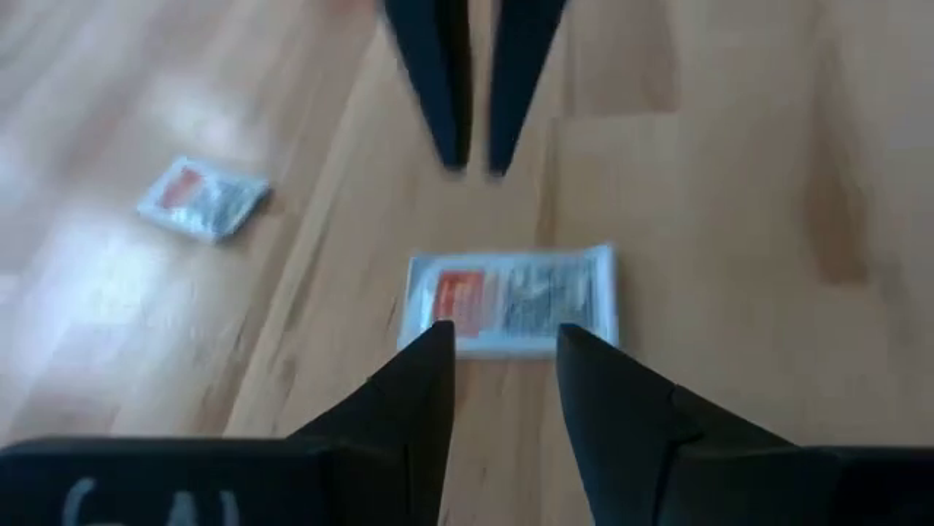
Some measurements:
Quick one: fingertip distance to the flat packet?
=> 3.4 cm
